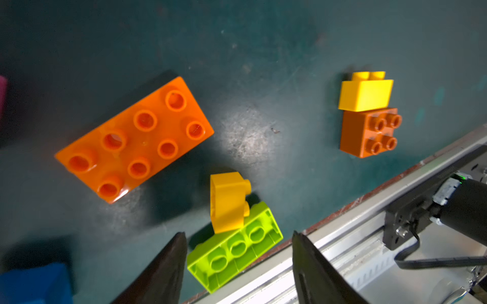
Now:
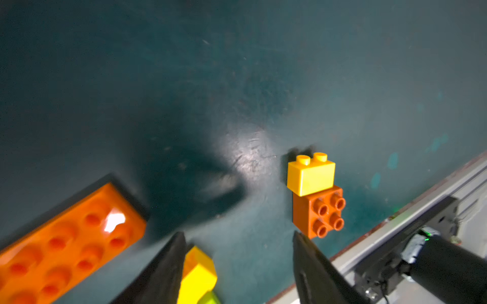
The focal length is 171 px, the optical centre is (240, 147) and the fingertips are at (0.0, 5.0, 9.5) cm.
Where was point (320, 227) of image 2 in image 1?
[375, 144]
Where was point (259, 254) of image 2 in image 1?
[306, 178]
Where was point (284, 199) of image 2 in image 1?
[333, 123]
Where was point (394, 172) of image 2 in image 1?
[437, 112]
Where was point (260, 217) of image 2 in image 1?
[310, 139]
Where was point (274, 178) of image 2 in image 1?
[326, 100]
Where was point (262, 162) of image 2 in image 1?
[315, 81]
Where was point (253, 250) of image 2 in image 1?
[301, 172]
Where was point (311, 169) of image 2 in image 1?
[371, 82]
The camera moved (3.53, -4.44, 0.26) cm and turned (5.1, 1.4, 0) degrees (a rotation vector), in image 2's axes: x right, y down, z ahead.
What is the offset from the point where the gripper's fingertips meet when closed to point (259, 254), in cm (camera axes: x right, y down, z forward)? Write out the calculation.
Same point in image 1: (306, 178)
Lens distortion: small
With the camera's turn undone = (306, 178) rotated by (-5.1, -1.4, 0) degrees = (303, 194)
Shift in y = 194 - 254 = -60 px
Pixels from centre = 194 - 147 = 47 px
Depth = (focal length * move down - pixels from centre * move ahead) / shift = (171 * (-4.44) - 47 * 0.26) / (-60) = (-759.24 - 12.22) / (-60) = -771.46 / (-60) = 12.9 cm
Right of the camera ≈ 1.4 cm
Down from the camera ≈ 7.7 cm
From the fingertips = (right, down, depth) - fingertips = (1.4, 7.7, 12.9) - (0.0, 5.0, 9.5) = (1.4, 2.7, 3.4) cm
Between the fingers? no
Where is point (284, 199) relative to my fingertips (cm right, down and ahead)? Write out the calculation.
Same point in image 1: (333, 123)
Lens distortion: small
With the camera's turn undone = (333, 123) rotated by (-5.1, -1.4, 0) degrees = (327, 139)
Shift in y = 139 - 199 = -60 px
Pixels from centre = 139 - 147 = -8 px
Depth = (focal length * move down - pixels from centre * move ahead) / shift = (171 * (-4.44) - (-8) * 0.26) / (-60) = (-759.24 - (-2.08)) / (-60) = -757.16 / (-60) = 12.6 cm
Right of the camera ≈ 3.2 cm
Down from the camera ≈ 3.6 cm
From the fingertips = (right, down, depth) - fingertips = (3.2, 3.6, 12.6) - (0.0, 5.0, 9.5) = (3.2, -1.4, 3.1) cm
Between the fingers? no
